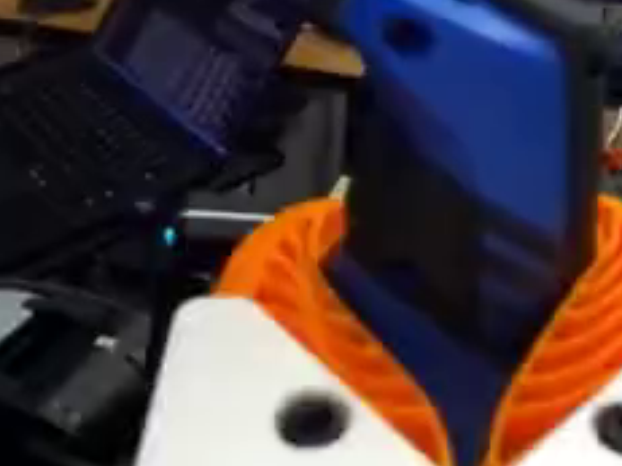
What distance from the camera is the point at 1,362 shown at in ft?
1.296

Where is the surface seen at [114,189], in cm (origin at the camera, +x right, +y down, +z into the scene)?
(-17.2, -4.0, 90.6)

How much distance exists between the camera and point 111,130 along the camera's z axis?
3.237ft

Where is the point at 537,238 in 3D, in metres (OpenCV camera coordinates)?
(0.034, 0.001, 0.146)

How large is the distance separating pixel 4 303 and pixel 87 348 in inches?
1.80

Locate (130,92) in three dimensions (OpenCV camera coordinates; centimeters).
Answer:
(-18.4, -14.6, 104.0)

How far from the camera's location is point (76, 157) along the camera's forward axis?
953mm

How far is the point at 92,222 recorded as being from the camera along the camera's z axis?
2.848 feet

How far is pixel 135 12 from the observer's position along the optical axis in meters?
1.078

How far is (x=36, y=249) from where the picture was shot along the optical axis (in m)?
0.849

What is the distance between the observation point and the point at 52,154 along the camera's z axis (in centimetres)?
96.1

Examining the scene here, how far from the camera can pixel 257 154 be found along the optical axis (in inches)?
36.90

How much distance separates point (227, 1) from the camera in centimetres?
97.9
